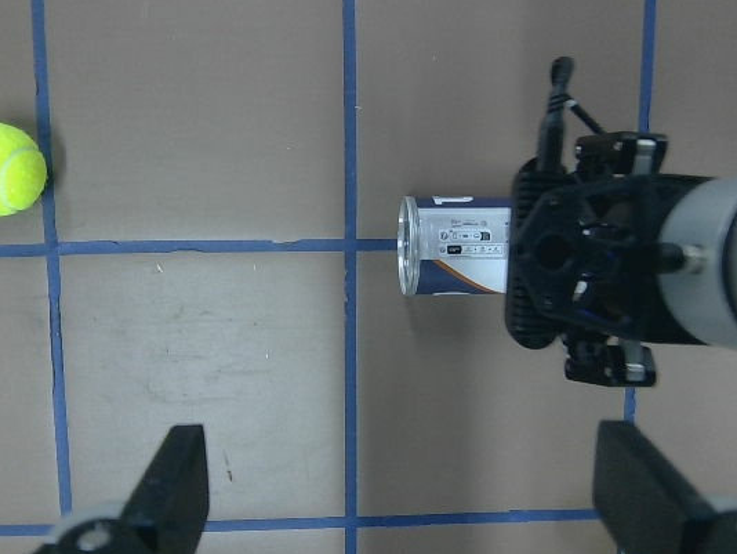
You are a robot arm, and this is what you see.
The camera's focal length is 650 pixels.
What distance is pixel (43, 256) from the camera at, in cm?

It's roughly 50.6 cm from the lens.

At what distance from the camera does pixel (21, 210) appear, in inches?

The depth is 19.7 in.

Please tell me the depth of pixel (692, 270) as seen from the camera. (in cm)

Close to 24.6 cm.

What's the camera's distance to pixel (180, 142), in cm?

Maybe 50.4 cm.

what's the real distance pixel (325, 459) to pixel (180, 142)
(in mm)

approx 283 mm

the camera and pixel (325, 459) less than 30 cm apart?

No.

